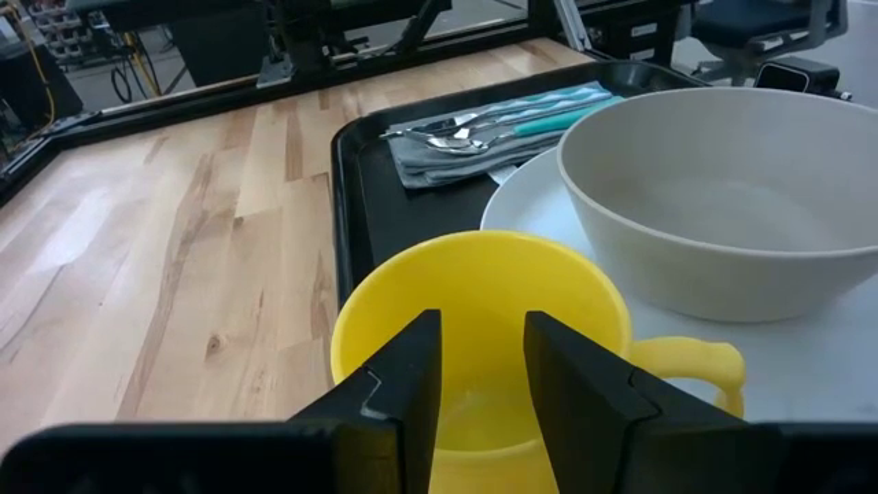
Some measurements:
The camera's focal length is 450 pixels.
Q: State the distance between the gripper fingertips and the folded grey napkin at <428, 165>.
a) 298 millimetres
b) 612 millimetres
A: a
